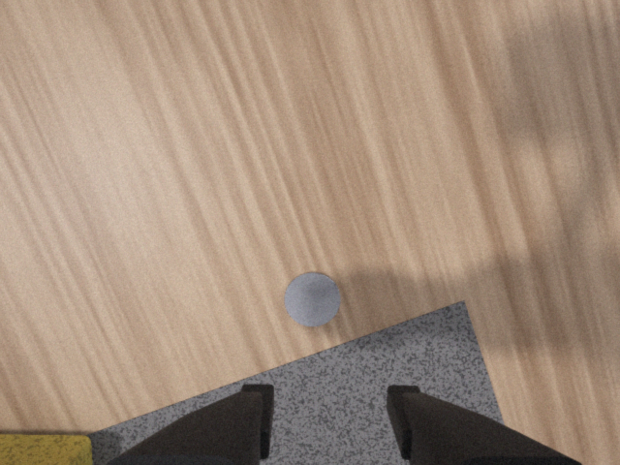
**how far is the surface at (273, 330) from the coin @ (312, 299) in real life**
0.9 inches

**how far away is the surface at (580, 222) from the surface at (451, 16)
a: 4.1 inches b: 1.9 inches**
a

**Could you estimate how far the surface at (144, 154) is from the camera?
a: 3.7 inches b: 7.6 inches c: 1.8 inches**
b

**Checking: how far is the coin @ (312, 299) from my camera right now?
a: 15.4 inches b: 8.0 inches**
b

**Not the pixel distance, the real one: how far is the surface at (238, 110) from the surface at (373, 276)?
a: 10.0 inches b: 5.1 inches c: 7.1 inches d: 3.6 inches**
d

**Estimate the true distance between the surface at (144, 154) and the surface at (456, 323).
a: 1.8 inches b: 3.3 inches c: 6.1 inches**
c

